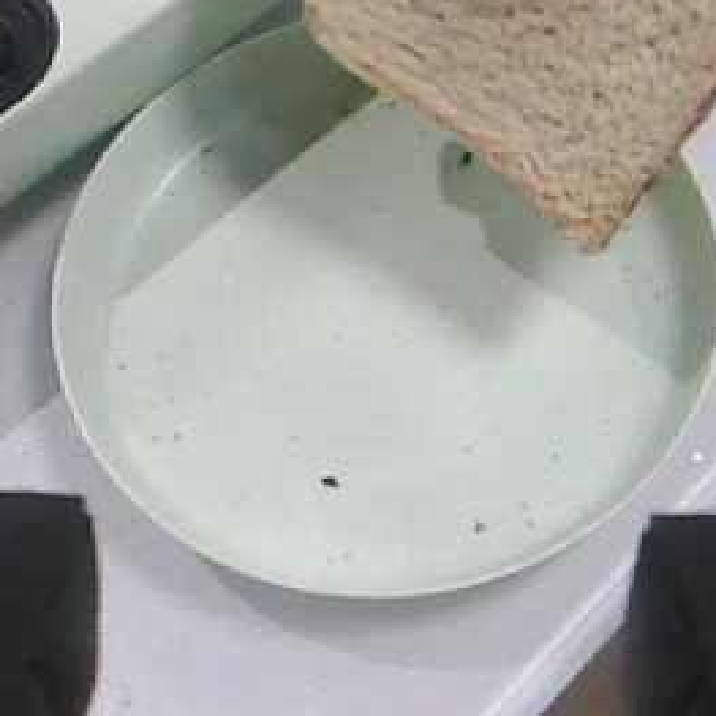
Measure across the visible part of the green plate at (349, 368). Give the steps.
Physical span ≈ 17.7 cm
Edge pixels: (68, 228), (670, 443)
Span in the image = sqrt((670 - 68)^2 + (443 - 228)^2) = 639 px
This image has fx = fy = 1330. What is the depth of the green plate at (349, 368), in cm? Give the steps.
Depth = focal length * physical span / span in the image = 1330 * 17.7 / 639 = 36.8 cm
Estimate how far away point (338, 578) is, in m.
0.34
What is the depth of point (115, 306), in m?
0.38
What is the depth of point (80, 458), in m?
0.37
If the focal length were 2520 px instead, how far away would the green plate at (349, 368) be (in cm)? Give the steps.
Depth = focal length * physical span / span in the image = 2520 * 17.7 / 639 = 69.8 cm
